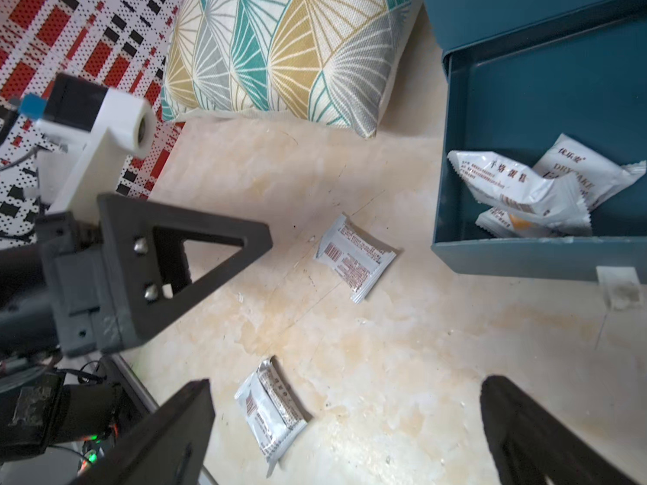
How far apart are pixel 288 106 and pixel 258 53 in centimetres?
6.4

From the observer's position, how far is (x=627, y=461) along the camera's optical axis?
0.482ft

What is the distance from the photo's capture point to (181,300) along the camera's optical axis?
15.1 centimetres

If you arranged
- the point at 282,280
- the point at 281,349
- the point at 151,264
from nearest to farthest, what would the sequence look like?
1. the point at 151,264
2. the point at 281,349
3. the point at 282,280

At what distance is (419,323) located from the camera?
23.4cm

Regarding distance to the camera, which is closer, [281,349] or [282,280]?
[281,349]

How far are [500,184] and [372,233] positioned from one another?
5.13 inches

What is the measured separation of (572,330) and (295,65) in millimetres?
286

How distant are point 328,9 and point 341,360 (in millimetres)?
284

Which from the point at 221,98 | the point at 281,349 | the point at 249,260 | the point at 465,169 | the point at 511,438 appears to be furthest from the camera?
the point at 221,98

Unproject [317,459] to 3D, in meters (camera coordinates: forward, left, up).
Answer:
(0.248, 0.004, -0.170)

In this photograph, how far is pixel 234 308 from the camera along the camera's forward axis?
0.372 m

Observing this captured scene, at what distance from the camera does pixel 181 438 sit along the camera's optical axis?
0.084 meters

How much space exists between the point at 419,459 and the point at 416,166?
0.231 metres

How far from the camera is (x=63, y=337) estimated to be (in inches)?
5.57

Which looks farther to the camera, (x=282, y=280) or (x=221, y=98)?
(x=221, y=98)

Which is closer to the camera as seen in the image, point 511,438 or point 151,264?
point 511,438

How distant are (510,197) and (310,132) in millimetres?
290

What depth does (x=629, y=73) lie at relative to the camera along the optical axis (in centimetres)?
19.7

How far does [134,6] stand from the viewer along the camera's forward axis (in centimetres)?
63.5

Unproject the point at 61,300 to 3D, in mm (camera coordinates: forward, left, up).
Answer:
(143, 120, -25)

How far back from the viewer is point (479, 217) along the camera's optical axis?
219 mm

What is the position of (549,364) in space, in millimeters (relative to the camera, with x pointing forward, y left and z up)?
(178, -145, -73)
